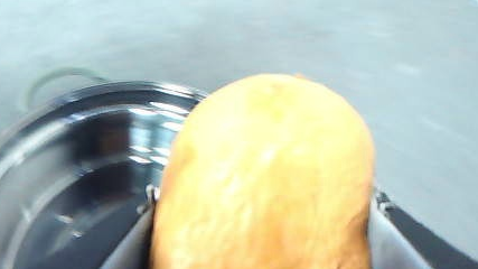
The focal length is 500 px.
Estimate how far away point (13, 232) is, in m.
0.375
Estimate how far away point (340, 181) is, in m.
0.115
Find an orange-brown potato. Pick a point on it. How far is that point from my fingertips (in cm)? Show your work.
Where the fingertips would meet: at (260, 201), depth ≈ 13.4 cm
Orange-brown potato: at (260, 246), depth ≈ 10.6 cm
Ahead = object depth - fingertip depth = 10.6 - 13.4 = -2.8 cm
Right of the fingertips ≈ 0.0 cm
Down from the fingertips ≈ 0.4 cm
Distance = sqrt(ahead^2 + right^2 + down^2) = sqrt((-2.8)^2 + 0.0^2 + 0.4^2) = 2.8 cm
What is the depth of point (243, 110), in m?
0.118
